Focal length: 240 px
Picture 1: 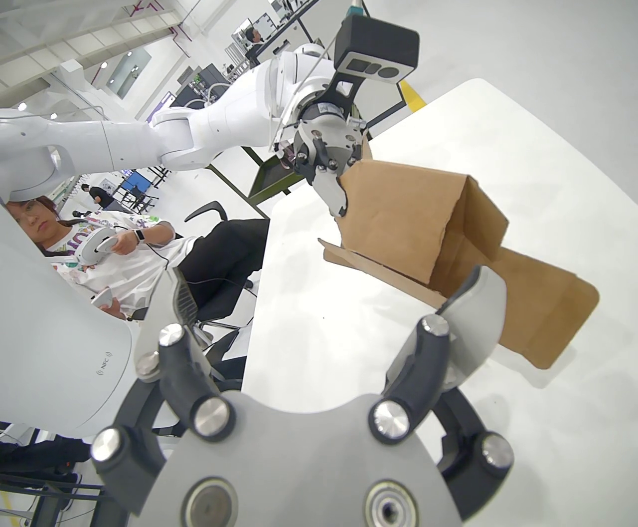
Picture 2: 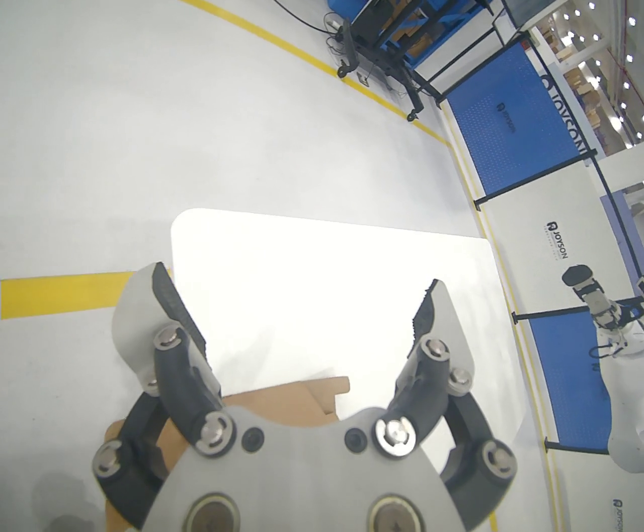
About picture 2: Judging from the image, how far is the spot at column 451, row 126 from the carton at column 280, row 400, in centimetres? about 405.9 centimetres
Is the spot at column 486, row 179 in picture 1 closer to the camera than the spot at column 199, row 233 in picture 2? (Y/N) N
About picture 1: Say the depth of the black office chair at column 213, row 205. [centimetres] about 102.4 centimetres
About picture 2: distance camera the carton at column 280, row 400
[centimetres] about 23.4 centimetres
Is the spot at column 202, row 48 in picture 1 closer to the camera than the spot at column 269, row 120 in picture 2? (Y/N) N
